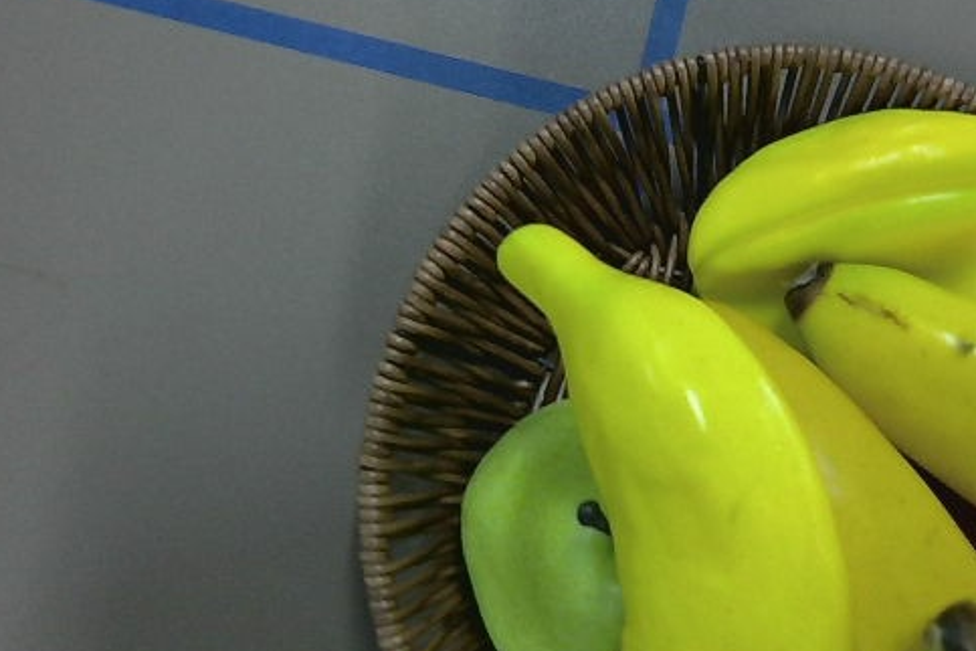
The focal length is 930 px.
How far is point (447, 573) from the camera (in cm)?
24.5
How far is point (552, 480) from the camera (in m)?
0.215
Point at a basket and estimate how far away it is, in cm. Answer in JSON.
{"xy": [619, 172], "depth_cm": 26.3}
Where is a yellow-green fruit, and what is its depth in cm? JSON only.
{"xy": [730, 571], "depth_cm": 13.8}
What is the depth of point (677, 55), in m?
0.296
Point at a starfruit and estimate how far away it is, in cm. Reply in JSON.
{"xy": [946, 197], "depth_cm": 22.0}
